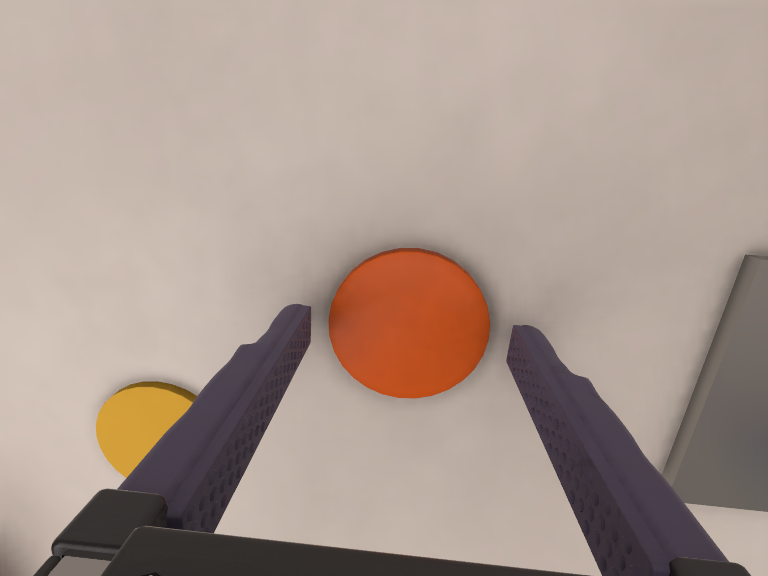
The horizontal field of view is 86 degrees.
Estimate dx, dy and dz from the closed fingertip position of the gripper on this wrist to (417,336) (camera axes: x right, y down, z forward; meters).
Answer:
(0.004, 0.002, 0.008)

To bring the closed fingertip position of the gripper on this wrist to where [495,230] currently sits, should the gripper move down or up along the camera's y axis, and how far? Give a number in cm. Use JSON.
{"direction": "up", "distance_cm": 4.2}

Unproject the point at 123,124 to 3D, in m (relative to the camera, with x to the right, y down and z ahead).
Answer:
(-0.103, -0.065, 0.161)

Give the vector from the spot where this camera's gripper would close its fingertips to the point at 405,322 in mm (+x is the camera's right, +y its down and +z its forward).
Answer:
(-1, -4, 6)

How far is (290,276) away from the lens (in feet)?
0.584

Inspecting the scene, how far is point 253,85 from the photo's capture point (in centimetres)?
15.4

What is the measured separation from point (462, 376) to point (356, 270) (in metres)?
0.067

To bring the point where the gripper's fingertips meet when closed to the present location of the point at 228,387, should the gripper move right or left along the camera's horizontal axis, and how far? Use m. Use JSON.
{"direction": "left", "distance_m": 0.051}

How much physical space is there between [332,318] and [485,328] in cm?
6.5

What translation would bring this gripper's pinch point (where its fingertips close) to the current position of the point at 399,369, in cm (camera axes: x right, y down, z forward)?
(-0.4, 1.7, 1.4)

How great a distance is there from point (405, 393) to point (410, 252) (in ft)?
0.215

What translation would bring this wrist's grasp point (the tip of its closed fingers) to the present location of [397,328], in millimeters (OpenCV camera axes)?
(-5, -1, 7)

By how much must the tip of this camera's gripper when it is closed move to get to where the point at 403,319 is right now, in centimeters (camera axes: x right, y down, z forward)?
(-0.2, -0.5, 0.6)

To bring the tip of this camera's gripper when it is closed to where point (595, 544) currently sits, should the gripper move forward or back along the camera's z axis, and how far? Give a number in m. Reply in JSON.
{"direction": "back", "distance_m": 0.080}

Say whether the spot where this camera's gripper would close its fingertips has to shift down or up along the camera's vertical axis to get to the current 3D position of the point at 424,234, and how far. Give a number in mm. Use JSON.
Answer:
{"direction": "up", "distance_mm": 41}

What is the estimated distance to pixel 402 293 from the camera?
16.9 cm

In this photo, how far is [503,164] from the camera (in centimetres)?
15.8

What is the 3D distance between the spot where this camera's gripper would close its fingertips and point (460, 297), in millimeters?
26

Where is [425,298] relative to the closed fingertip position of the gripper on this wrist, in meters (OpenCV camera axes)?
(0.007, -0.014, 0.002)

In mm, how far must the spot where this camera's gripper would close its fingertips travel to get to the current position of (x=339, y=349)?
34
